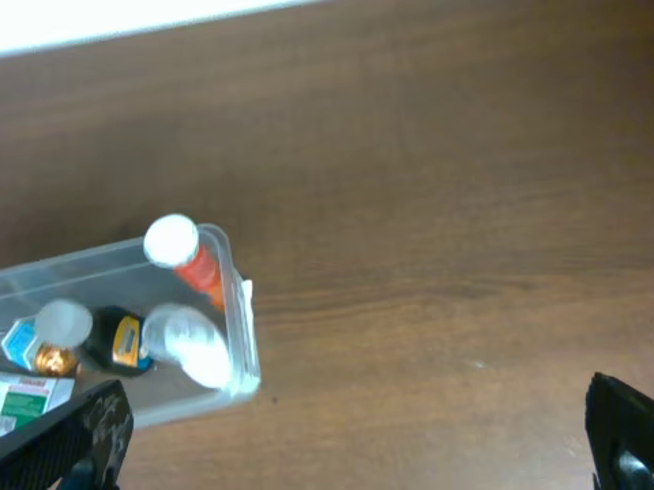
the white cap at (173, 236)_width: 3.4 cm
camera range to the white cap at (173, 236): 28.6 cm
